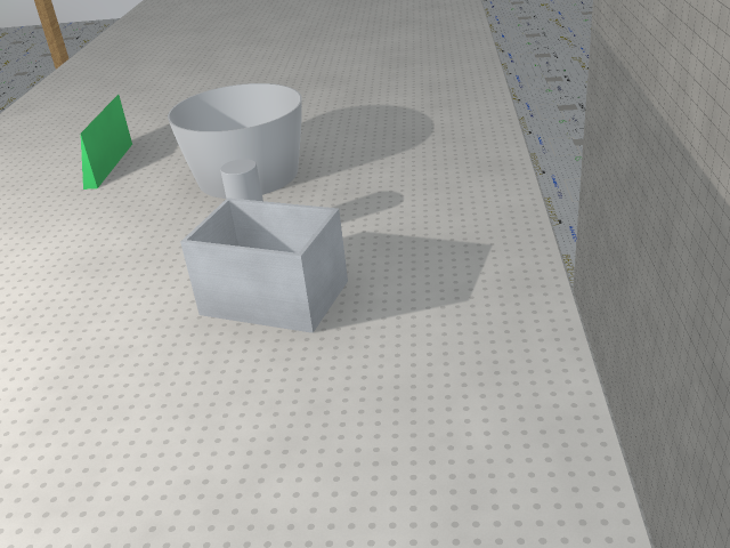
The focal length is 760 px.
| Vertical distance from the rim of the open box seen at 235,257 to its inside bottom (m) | 0.058 |
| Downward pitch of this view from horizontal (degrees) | 32 |
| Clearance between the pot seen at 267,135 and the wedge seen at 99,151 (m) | 0.089 |
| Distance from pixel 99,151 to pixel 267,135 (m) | 0.201 |
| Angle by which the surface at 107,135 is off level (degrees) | 90 |
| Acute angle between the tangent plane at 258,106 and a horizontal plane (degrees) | 80 |
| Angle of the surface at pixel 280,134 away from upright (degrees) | 9 |
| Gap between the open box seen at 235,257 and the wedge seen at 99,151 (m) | 0.239 |
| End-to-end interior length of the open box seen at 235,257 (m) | 0.084 |
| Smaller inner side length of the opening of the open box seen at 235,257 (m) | 0.059 |
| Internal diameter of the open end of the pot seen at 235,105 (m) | 0.121 |
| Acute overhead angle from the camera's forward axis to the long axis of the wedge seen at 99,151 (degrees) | 7 |
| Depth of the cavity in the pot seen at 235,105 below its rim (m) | 0.069 |
